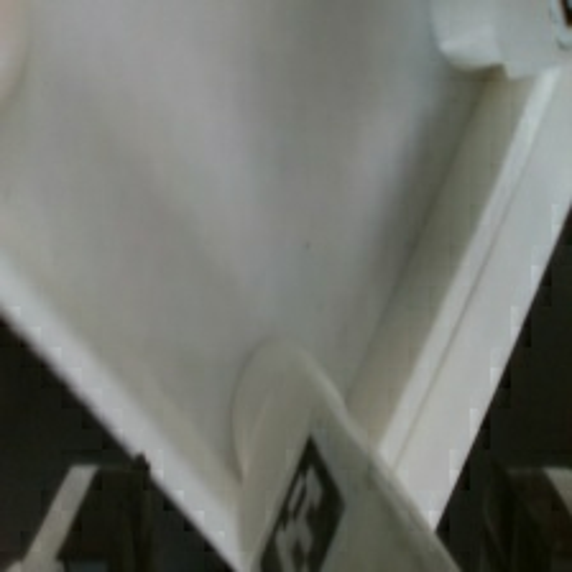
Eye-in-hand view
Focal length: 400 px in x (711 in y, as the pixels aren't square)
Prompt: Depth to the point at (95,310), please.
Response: I'd say 12.5 centimetres.

